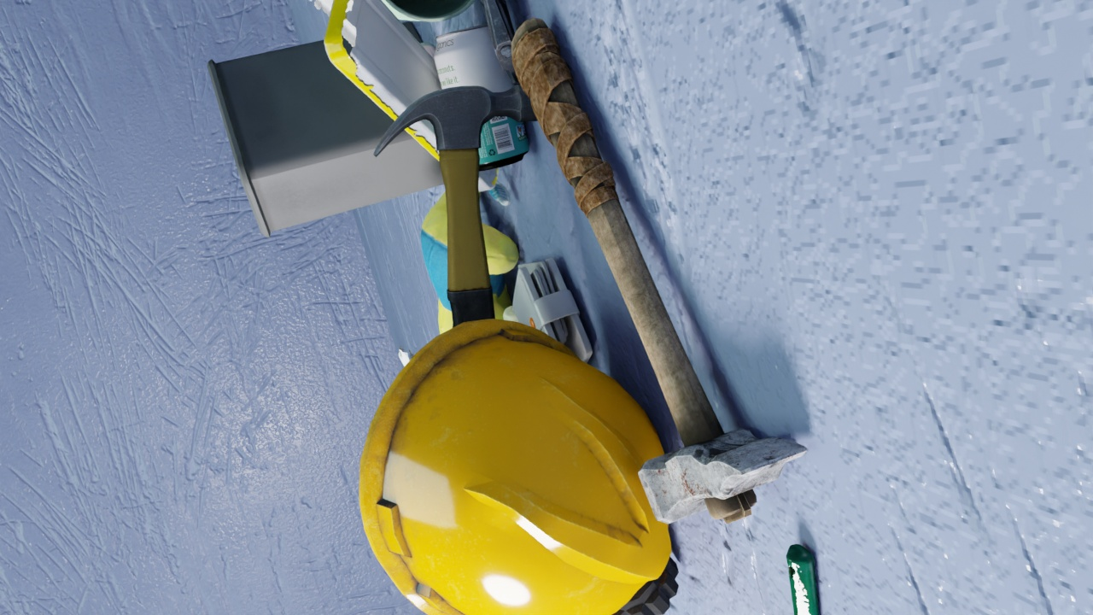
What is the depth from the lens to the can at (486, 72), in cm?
59.5
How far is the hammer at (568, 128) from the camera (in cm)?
44.8
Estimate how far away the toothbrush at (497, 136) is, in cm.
73.9
